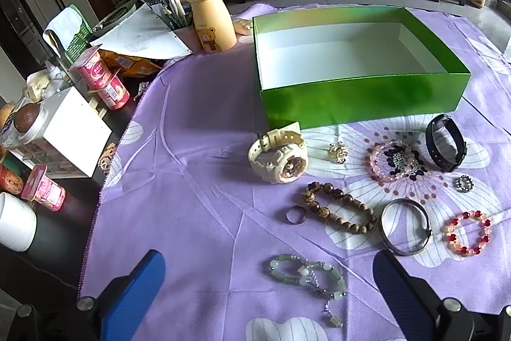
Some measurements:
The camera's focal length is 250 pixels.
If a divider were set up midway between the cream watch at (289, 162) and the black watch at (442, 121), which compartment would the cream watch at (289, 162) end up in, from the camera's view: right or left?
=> Left
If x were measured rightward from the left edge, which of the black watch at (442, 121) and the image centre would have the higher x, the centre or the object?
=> The object
